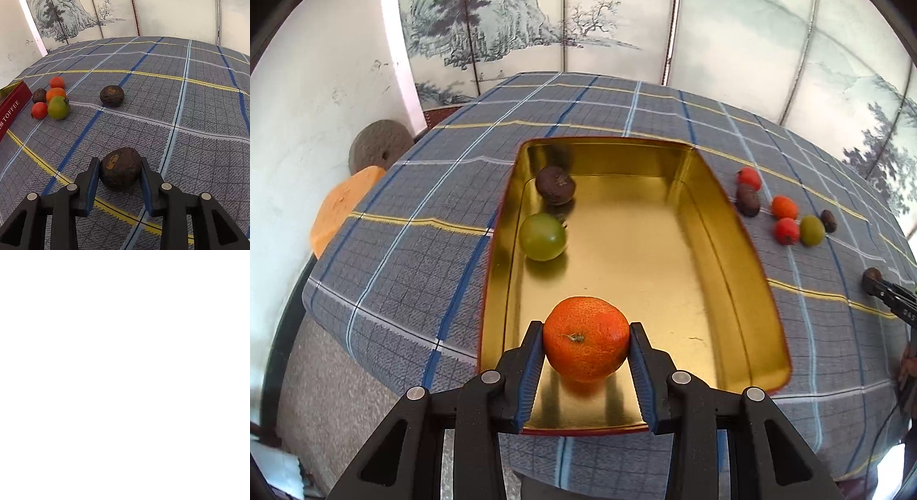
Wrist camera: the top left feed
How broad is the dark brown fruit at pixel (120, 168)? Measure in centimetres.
I'd put it at 3.1 centimetres.
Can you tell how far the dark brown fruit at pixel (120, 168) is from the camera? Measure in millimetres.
Depth: 100 millimetres.
